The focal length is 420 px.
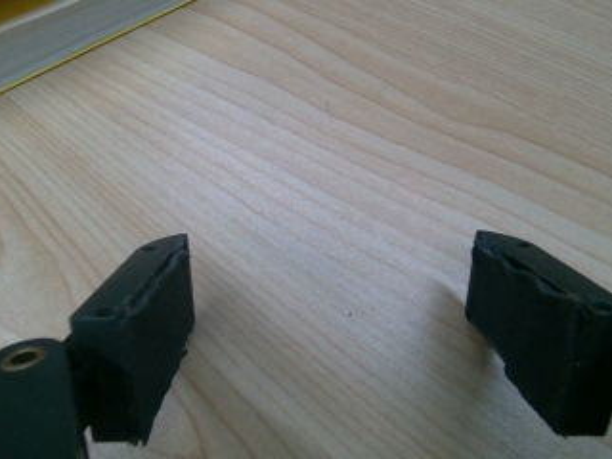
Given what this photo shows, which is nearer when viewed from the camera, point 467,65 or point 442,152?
point 442,152

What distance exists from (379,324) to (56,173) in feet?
0.35

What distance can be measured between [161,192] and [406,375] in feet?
0.28

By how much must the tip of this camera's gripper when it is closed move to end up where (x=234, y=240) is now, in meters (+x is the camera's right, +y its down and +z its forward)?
(-0.026, -0.004, 0.004)

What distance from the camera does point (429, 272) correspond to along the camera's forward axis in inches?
4.45

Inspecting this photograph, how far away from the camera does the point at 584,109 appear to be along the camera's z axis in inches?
5.70

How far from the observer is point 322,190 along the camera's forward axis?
125 millimetres

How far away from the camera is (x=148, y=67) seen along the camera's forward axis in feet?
0.50

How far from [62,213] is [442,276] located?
0.11m

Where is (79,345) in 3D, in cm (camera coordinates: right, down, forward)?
(-3.3, 1.7, 5.9)

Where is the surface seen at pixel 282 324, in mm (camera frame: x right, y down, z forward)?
(-6, 24, 105)

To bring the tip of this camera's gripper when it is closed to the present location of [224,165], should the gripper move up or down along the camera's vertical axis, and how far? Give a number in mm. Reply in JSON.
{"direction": "up", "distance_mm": 26}

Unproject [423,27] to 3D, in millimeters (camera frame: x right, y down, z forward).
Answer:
(47, -80, 166)

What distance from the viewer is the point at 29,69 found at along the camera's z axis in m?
0.15

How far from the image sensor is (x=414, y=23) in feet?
0.55

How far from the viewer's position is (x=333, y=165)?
130 mm

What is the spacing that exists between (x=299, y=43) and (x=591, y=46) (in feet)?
0.37

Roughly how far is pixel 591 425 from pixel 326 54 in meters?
0.14

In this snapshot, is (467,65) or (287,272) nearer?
(287,272)

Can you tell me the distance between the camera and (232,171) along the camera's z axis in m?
0.13

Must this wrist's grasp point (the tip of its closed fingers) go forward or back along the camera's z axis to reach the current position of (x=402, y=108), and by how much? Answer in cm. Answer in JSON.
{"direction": "forward", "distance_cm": 3.1}

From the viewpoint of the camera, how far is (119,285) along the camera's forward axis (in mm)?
67

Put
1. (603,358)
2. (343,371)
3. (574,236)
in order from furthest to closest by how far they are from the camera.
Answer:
(574,236) > (343,371) > (603,358)

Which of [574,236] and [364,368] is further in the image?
[574,236]

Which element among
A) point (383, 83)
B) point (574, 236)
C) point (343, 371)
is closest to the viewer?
point (343, 371)

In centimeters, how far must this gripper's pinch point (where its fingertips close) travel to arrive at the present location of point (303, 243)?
0.8

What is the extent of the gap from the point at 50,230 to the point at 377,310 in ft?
0.31
